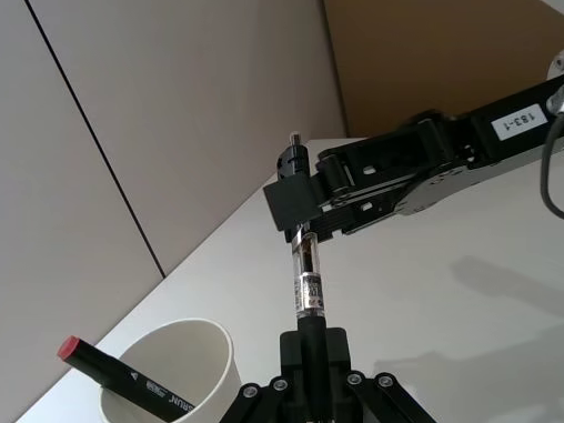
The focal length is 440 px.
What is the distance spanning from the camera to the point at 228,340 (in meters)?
0.282

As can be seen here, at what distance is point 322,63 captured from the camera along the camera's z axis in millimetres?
909

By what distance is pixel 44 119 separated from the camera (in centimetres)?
44.7

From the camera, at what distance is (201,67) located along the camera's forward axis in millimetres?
622

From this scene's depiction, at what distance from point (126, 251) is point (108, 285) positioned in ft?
0.147

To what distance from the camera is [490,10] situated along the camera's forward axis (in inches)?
27.81

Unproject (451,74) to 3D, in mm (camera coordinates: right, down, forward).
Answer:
(315, -255, 795)

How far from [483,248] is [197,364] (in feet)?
1.147

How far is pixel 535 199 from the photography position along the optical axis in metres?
0.561

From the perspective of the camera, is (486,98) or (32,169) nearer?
(32,169)

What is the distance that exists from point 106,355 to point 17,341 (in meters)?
0.223

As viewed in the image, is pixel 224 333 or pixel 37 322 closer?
pixel 224 333

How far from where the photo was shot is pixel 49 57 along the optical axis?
445 mm

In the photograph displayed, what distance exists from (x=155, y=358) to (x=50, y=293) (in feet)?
0.689

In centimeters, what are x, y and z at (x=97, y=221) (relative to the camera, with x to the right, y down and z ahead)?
(-21.1, 1.1, 50.5)

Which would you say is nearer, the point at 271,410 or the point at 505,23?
the point at 271,410

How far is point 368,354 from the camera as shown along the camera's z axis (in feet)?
1.322

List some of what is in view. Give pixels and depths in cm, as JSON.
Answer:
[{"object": "pen", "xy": [305, 289], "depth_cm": 17.6}]
